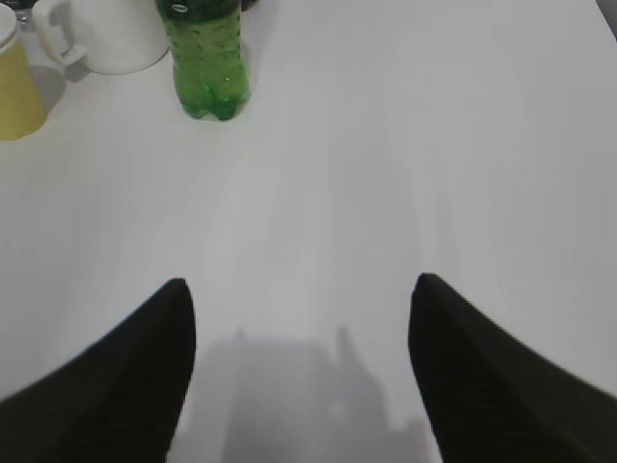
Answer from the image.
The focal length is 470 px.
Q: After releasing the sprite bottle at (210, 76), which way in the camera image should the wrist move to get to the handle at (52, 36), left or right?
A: left
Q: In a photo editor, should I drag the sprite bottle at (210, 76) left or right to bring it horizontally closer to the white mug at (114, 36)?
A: left
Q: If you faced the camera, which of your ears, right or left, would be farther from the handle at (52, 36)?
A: left
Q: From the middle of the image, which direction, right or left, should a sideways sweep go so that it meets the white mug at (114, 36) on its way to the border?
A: left
